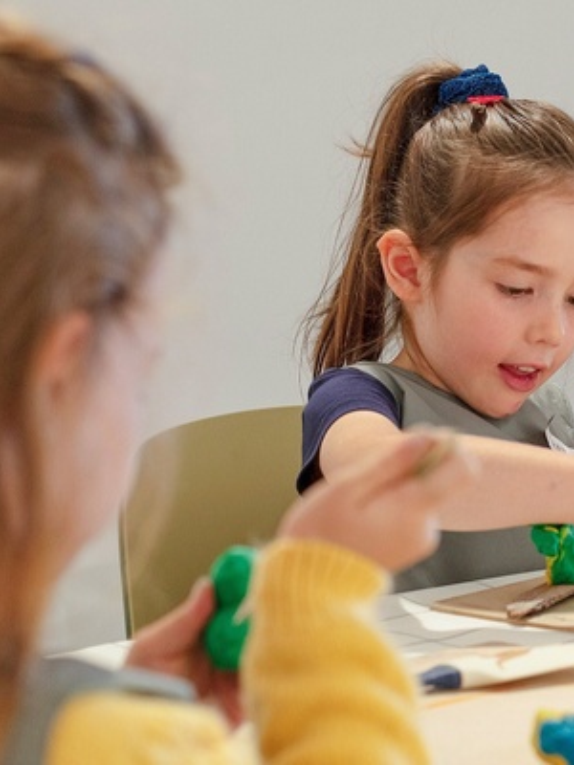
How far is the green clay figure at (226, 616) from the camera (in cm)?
73.0
